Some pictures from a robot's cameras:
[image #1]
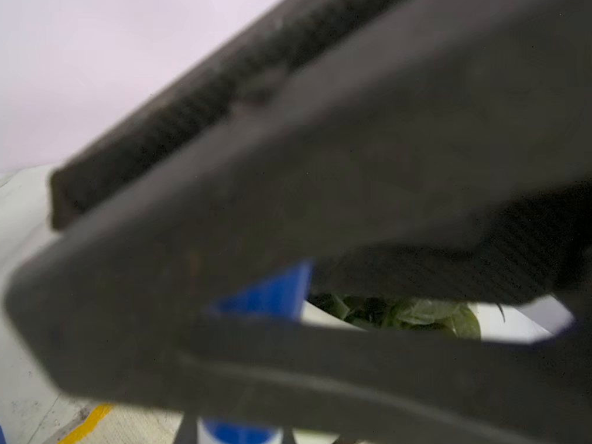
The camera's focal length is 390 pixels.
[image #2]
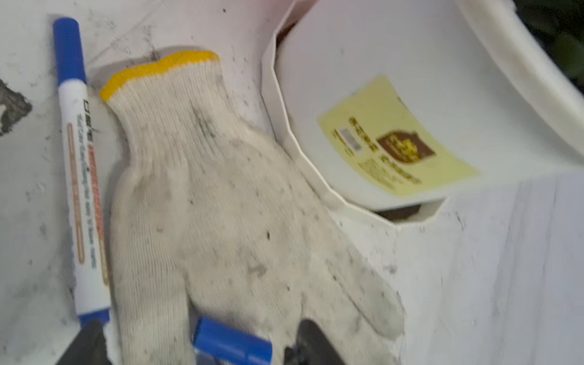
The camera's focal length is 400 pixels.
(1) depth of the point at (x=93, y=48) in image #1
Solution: roughly 382mm
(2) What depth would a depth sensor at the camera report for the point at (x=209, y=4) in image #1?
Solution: roughly 480mm
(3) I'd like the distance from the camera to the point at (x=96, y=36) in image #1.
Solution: roughly 378mm
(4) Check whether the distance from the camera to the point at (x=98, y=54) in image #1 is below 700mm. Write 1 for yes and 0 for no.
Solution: 1
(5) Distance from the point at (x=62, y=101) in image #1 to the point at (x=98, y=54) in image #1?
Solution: roughly 60mm
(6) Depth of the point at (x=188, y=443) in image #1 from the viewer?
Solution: roughly 67mm
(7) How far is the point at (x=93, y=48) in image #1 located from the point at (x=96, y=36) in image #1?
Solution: roughly 13mm
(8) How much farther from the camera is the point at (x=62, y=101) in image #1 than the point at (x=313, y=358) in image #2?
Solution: 293mm
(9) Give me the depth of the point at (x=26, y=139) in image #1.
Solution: roughly 373mm
